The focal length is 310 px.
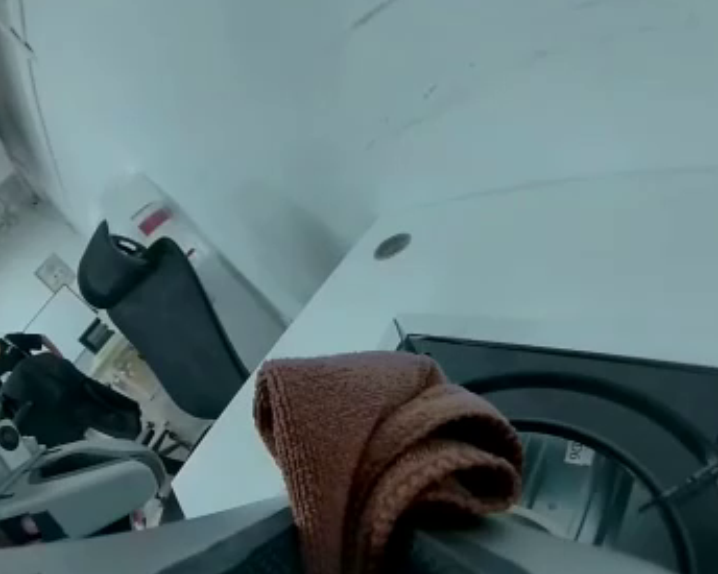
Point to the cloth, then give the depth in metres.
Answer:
[378, 443], 0.081 metres

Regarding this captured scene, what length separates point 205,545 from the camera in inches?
2.00

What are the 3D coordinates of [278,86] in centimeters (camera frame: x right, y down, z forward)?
(-14.5, -37.8, 54.5)

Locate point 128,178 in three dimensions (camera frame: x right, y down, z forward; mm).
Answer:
(-935, -479, 1119)

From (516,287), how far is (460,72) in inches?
11.63

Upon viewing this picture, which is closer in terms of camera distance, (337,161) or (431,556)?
(431,556)

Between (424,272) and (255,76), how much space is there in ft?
1.634

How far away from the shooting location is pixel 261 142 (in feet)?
2.249

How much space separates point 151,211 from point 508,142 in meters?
1.281

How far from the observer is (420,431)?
0.265 ft

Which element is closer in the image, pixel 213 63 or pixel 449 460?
pixel 449 460

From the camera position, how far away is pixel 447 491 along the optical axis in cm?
7.2

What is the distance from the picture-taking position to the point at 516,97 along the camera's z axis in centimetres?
36.3

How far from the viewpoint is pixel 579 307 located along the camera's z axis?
0.248 metres

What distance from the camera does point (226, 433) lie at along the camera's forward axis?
15.18 inches

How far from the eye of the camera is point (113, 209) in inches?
42.26

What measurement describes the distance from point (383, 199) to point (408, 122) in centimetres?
17.2

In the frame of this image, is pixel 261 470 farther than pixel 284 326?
No
